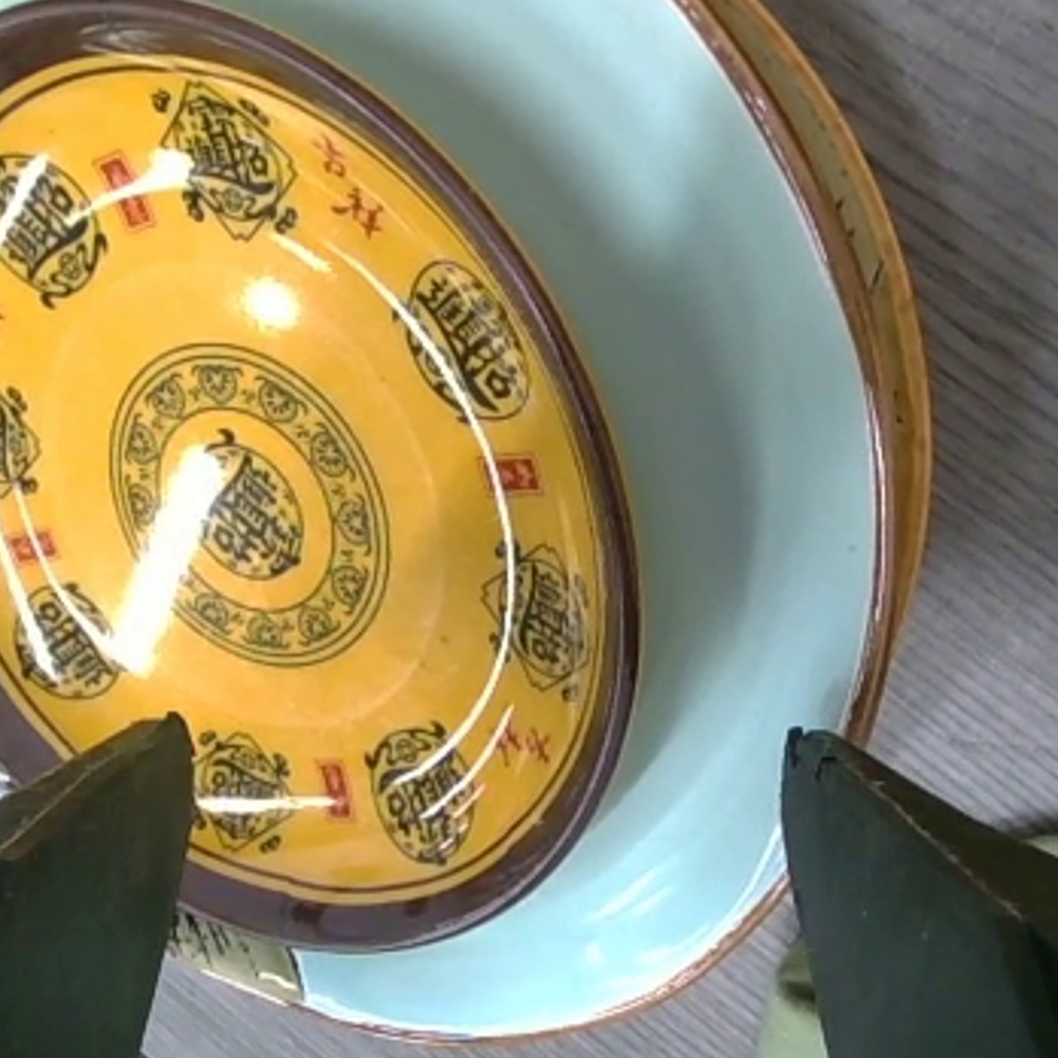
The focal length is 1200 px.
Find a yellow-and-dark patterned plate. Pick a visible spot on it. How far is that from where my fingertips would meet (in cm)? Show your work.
Where the fingertips would meet: at (477, 753), depth ≈ 14.9 cm
Yellow-and-dark patterned plate: at (223, 427), depth ≈ 18.6 cm
Ahead = object depth − fingertip depth = 18.6 − 14.9 = 3.7 cm
Right of the fingertips ≈ -4.0 cm
Down from the fingertips ≈ -4.6 cm
Distance = √(ahead² + right² + down²) = √(3.7² + (-4.0)² + (-4.6)²) = 7.1 cm
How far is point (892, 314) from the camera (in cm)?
13.6
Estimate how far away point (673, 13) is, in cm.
12.5
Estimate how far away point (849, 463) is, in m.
0.138
